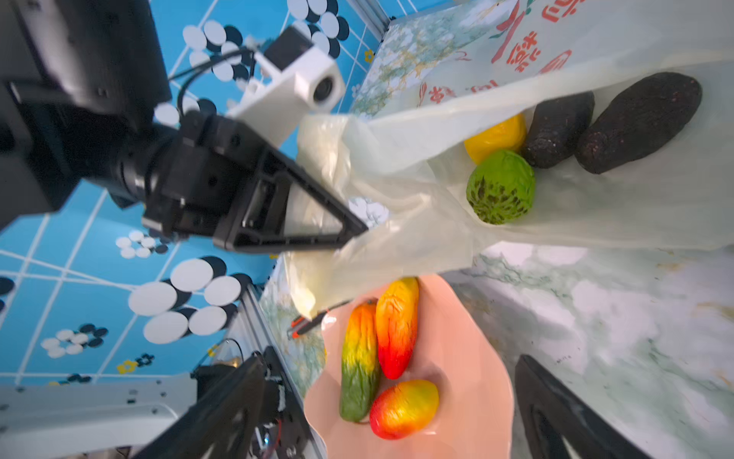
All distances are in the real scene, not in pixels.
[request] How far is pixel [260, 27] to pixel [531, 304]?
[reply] 66.7 centimeters
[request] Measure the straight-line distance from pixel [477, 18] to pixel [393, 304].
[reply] 45.8 centimeters
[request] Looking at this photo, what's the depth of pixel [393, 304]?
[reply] 26.9 centimeters
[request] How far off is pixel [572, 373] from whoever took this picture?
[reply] 22.1 centimeters
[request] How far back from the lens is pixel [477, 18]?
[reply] 43.2 centimeters
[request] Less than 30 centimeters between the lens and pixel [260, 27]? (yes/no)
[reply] no
